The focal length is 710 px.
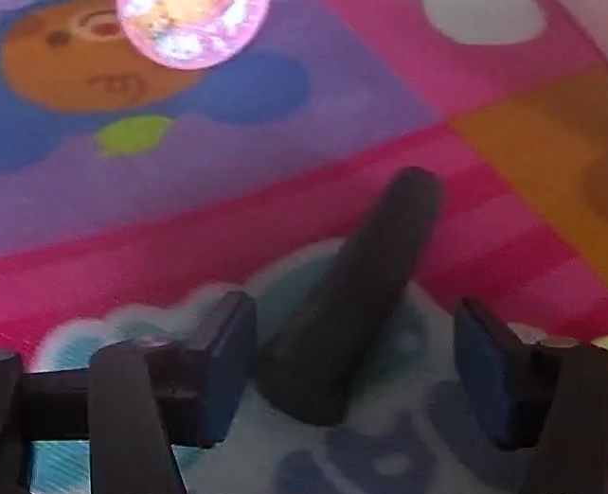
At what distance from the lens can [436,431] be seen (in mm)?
155

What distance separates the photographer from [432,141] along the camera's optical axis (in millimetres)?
219

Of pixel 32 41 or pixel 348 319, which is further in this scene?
pixel 32 41

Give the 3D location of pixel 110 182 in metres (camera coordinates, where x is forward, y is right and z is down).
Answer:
(0.203, -0.057, -0.018)

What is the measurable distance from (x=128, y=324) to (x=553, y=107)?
156 mm

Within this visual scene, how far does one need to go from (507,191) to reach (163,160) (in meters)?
0.103

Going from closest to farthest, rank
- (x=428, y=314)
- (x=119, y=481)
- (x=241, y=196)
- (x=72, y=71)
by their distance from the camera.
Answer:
(x=119, y=481) < (x=428, y=314) < (x=241, y=196) < (x=72, y=71)

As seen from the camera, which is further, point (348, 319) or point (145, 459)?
point (348, 319)

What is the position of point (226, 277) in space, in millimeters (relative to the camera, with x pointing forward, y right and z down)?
(183, -20, 8)

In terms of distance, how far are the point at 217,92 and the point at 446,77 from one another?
8.1 centimetres

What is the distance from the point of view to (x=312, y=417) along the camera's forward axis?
0.155m

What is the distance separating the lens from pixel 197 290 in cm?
18.0

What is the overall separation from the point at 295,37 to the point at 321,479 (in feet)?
0.559

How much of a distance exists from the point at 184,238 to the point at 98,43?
10.3cm

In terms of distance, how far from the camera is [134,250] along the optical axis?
0.187 meters

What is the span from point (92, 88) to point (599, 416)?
201mm

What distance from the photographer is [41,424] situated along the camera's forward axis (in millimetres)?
88

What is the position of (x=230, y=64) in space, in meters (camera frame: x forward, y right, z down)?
(0.246, -0.027, -0.064)

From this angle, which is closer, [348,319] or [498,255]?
[348,319]

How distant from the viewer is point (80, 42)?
0.816ft

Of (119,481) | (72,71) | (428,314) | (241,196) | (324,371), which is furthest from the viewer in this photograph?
(72,71)

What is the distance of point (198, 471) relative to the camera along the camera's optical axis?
0.148m

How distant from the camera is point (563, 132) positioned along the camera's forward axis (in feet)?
0.722
